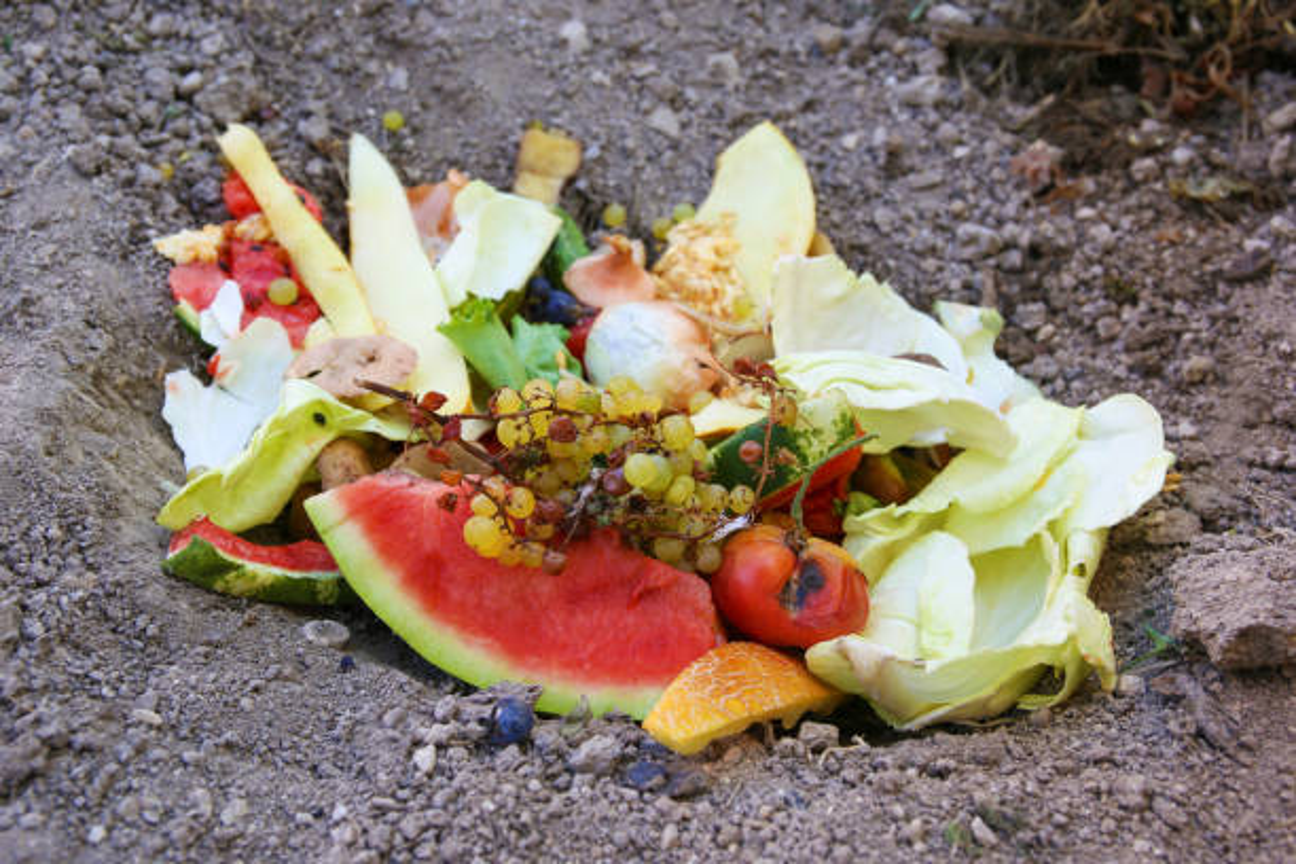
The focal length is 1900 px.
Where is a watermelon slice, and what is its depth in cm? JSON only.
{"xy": [517, 608], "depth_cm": 87.9}
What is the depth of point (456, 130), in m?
1.13
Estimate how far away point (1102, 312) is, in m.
1.05
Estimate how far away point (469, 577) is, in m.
0.88
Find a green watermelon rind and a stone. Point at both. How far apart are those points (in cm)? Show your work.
Green watermelon rind: at (445, 636), depth ≈ 86.8 cm
Stone: at (1239, 604), depth ≈ 82.1 cm
Gap across the image ≈ 34.9 cm
Depth gap = 86.8 − 82.1 = 4.7 cm
Total distance = √(gap across the image² + depth gap²) = √(34.9² + 4.7²) = 35.2 cm
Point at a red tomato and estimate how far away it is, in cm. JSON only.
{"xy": [788, 587], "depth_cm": 86.0}
